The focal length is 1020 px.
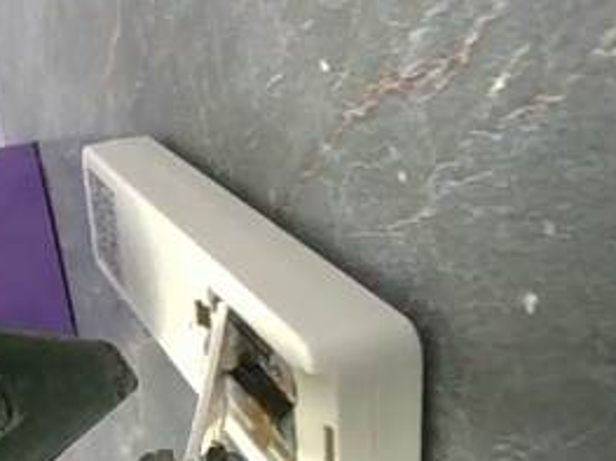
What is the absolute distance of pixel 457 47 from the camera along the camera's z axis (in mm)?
139

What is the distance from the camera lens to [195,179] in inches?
9.21

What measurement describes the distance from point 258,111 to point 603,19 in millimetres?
104

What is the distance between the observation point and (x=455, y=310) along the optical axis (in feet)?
0.491

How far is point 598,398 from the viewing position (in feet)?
0.402

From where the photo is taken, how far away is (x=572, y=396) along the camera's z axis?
127 mm

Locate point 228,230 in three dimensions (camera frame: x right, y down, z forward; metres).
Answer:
(-0.016, 0.000, 0.200)

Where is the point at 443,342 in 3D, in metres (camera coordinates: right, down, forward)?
(0.020, 0.017, 0.154)

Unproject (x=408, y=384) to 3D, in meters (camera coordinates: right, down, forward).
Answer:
(0.015, 0.024, 0.156)

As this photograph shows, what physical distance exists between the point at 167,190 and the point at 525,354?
113 millimetres

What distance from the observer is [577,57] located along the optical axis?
0.118 metres

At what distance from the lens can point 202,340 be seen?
0.644 feet

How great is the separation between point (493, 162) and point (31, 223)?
14.56 inches

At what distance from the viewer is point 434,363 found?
158mm

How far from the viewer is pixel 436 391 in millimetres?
158
